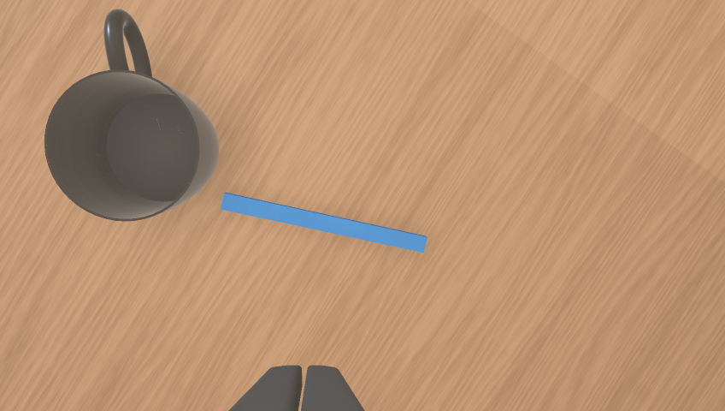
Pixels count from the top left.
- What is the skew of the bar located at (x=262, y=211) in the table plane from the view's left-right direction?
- 13°
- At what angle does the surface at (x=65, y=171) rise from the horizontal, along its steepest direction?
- 89°
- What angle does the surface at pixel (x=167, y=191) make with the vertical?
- 90°
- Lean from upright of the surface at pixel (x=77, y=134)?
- 2°
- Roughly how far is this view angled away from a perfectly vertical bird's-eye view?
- 7°
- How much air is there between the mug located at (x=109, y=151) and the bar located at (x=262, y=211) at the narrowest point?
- 1.3 cm
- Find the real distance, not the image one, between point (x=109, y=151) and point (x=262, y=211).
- 10.9 cm
